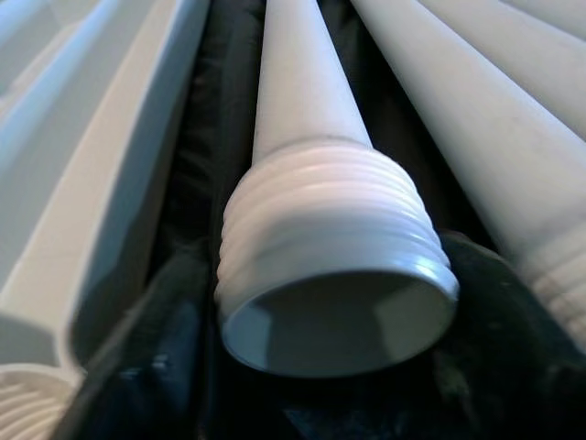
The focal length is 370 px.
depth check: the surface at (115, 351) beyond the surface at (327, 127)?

No

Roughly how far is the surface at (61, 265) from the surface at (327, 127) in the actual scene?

I get 7.8 cm.

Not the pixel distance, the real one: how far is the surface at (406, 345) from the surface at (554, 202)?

It comes to 4.6 cm.

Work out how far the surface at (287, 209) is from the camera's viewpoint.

Approximately 6.8 cm.

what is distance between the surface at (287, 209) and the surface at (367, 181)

Estimated: 1.6 cm.

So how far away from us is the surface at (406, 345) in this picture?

Maybe 8.0 cm.

